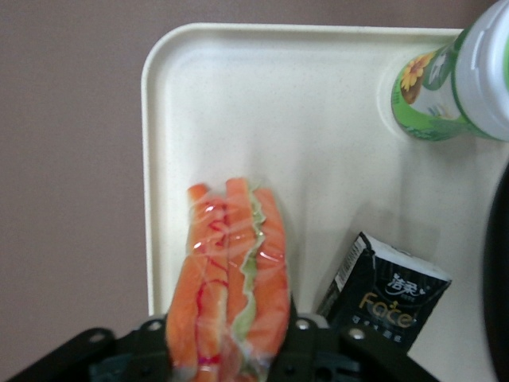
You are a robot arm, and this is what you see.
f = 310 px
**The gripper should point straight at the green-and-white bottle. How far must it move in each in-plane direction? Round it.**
Right 9 centimetres, then up 10 centimetres

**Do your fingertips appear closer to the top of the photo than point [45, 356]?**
Yes

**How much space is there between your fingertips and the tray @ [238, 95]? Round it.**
11 centimetres

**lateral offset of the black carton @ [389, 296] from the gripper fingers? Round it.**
Right 8 centimetres

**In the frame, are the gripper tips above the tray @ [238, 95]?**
No

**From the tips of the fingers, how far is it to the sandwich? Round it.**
3 centimetres

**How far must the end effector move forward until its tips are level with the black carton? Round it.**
1 centimetre

